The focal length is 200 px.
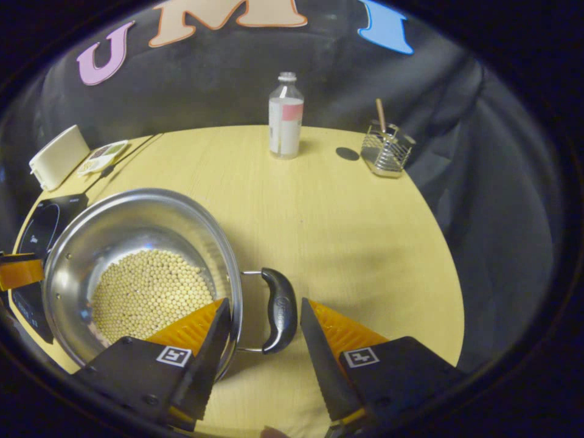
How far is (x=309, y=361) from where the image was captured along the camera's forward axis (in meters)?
0.16

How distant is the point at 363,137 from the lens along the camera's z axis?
19.44 inches

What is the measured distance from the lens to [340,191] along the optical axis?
1.082ft

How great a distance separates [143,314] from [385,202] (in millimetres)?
419

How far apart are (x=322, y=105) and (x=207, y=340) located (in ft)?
1.84

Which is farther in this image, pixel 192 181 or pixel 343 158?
pixel 343 158

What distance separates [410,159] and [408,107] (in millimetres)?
220

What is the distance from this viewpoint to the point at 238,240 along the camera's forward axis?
250mm

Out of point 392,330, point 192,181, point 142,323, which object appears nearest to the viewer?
point 142,323

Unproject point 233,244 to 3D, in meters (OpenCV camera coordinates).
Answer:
(-0.077, 0.039, 0.245)

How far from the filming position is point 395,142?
0.31m

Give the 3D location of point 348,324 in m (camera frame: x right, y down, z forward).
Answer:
(0.037, 0.074, 0.102)

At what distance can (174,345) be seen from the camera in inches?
2.59

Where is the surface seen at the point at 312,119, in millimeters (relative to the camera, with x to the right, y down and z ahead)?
(65, -311, 475)

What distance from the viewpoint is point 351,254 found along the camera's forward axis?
0.25 metres

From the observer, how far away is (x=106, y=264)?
178mm

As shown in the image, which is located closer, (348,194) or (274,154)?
(348,194)

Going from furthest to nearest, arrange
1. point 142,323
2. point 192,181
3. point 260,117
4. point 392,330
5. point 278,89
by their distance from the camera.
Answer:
1. point 260,117
2. point 192,181
3. point 278,89
4. point 392,330
5. point 142,323

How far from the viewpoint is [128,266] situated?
188 mm

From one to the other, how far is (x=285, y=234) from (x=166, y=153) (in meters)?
0.37

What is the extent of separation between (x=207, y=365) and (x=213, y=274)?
0.13 metres

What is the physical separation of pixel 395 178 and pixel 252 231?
330 mm

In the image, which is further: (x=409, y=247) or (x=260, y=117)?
(x=260, y=117)
